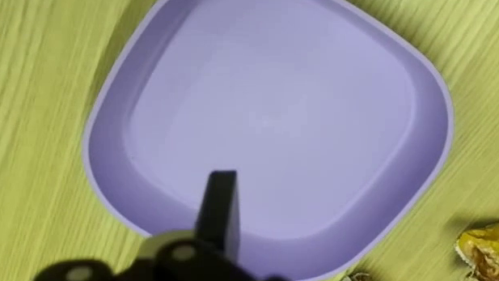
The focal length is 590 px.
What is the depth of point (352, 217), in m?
0.383
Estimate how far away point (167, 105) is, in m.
0.346
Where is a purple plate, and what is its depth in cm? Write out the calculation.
Position in the image: (265, 85)
Opposite edges: (124, 49), (406, 210)
Apparent size = √((406 - 124)² + (210 - 49)²) = 325 px
Real size ≈ 18.4 cm
Depth = focal length · real size / apparent size = 590 · 18.4 / 325 = 33.4 cm
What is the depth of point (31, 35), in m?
0.325
